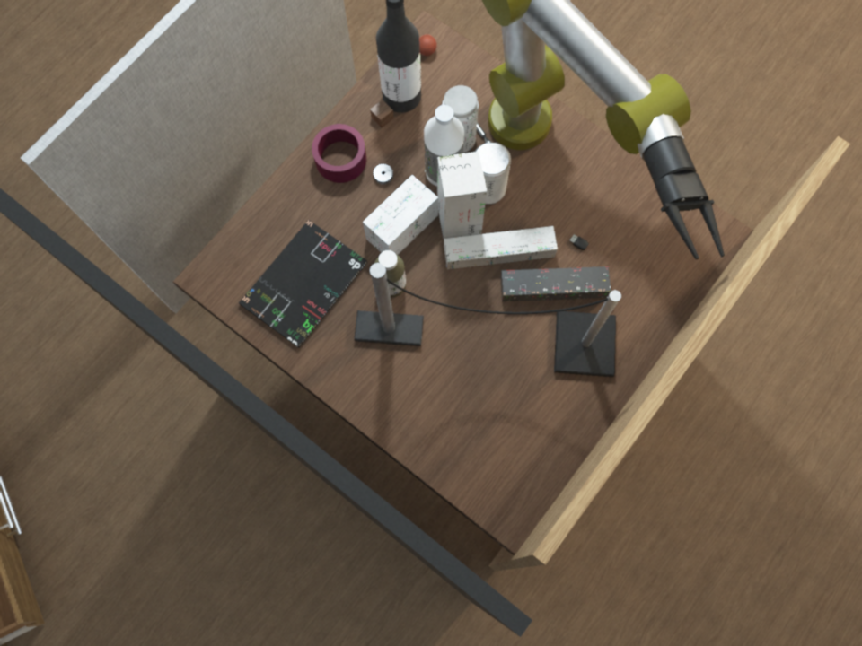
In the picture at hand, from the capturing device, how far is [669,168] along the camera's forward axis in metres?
1.313

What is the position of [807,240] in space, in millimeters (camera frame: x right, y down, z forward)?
(1003, -219, 2274)

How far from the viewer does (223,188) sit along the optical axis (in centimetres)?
202.3

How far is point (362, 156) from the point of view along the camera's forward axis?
5.165 ft

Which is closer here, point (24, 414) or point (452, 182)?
point (452, 182)

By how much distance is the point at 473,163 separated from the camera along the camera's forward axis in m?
1.407

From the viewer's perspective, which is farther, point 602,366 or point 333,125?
point 333,125

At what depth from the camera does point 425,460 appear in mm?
1461

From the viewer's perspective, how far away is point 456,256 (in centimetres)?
152.6

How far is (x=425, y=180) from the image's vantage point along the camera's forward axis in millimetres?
1612

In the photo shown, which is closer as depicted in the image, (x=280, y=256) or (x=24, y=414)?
(x=280, y=256)

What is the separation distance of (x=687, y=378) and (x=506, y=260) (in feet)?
2.761

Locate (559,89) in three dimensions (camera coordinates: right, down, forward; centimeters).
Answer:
(22.7, -41.1, 150.3)

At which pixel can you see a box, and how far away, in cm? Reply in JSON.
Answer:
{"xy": [555, 283], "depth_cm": 151.2}

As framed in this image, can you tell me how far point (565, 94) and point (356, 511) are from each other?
4.201 feet

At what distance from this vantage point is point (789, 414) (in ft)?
7.026

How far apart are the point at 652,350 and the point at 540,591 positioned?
79.0 cm

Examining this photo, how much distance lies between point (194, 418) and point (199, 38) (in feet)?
3.168
